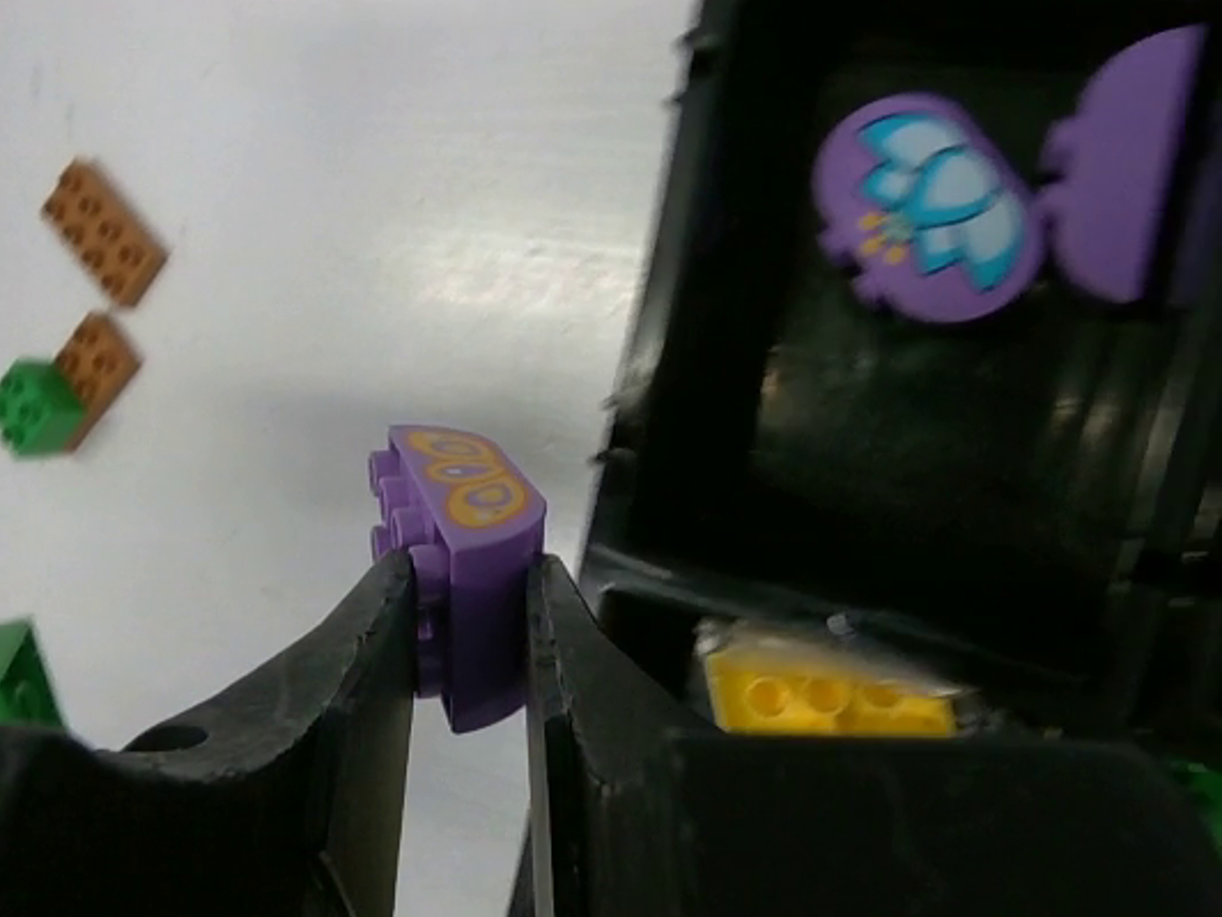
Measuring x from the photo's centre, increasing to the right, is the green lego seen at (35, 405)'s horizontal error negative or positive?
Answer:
Negative
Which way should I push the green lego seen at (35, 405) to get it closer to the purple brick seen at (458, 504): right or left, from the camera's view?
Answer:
Right
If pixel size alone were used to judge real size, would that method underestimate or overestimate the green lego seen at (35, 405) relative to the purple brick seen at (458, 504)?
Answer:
Underestimate
